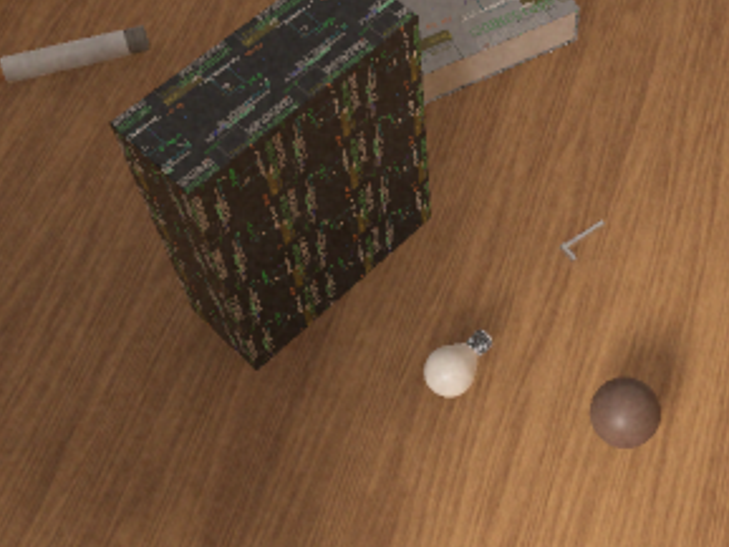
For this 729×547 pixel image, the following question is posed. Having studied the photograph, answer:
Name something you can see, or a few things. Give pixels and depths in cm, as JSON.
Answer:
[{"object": "marker", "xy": [59, 56], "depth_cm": 88.3}, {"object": "bulb", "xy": [455, 364], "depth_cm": 72.8}, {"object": "ball", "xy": [624, 412], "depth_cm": 69.3}]

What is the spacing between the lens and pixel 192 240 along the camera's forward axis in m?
0.653

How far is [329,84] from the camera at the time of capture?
61.6cm

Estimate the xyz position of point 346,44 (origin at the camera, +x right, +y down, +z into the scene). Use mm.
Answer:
(-9, -119, 627)

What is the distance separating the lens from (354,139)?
670mm

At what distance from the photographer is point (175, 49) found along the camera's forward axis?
2.955 feet

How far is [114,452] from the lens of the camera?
753 millimetres

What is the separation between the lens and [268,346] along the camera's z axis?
759 millimetres

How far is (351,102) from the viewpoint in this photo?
64.2 cm

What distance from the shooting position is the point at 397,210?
0.768 meters
